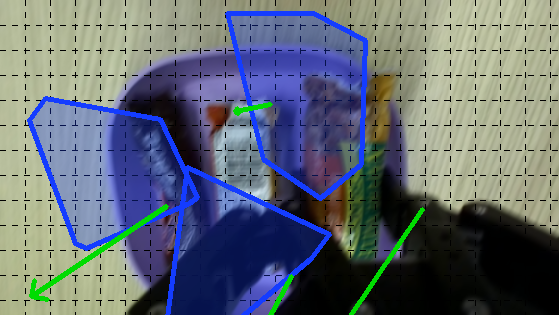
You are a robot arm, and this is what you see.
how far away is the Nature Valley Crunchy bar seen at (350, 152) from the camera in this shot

14.6 centimetres

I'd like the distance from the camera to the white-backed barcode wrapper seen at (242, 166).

19.3 centimetres

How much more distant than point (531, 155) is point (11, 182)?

4.3 centimetres

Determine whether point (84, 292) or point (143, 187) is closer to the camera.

Point (143, 187)

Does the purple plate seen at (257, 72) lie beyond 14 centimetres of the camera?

Yes

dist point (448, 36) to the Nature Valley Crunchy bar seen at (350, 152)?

10.9 centimetres

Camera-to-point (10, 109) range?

23.3 centimetres

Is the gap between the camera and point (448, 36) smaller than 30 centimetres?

Yes

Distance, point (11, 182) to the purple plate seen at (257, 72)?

21.3 centimetres

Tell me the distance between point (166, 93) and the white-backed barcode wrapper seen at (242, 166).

6.8 centimetres

